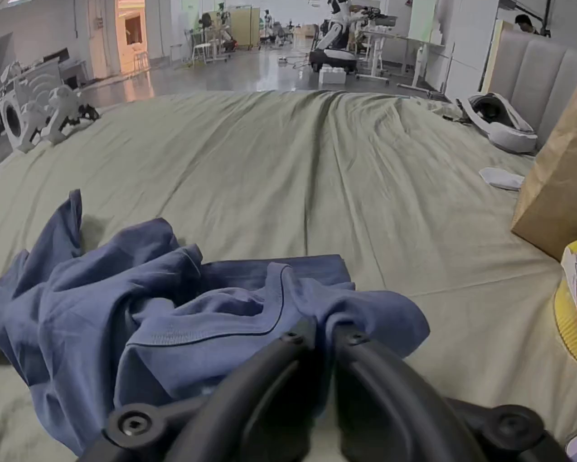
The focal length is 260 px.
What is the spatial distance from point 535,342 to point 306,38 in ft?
22.235

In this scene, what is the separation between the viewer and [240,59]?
4.651 metres

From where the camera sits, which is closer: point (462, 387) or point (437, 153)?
point (462, 387)

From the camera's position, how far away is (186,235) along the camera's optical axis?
29.7cm

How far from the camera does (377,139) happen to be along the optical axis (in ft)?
1.570

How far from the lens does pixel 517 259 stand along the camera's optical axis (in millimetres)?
243

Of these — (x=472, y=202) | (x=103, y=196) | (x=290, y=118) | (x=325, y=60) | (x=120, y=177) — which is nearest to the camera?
(x=472, y=202)

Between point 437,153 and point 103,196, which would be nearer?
point 103,196

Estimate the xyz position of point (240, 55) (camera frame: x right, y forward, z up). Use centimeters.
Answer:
(-126.2, 505.3, 401.4)

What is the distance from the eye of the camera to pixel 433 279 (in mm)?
240

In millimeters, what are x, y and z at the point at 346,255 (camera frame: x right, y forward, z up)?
(62, 270, -26)

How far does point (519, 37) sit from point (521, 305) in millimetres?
874

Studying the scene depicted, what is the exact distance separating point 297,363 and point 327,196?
0.934 ft

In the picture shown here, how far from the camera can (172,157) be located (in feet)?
1.444

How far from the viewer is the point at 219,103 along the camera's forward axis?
0.675 metres

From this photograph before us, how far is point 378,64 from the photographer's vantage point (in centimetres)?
338.4

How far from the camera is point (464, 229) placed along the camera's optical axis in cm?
28.7

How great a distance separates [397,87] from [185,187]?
141.79 inches

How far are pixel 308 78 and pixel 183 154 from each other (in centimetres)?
348.7

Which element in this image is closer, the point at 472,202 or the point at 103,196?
the point at 472,202

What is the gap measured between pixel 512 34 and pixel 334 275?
0.994m

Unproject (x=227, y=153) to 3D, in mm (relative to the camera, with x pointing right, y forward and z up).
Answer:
(-111, 441, 135)

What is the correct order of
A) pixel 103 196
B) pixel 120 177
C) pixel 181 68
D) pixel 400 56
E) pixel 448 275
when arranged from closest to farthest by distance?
pixel 448 275 → pixel 103 196 → pixel 120 177 → pixel 400 56 → pixel 181 68
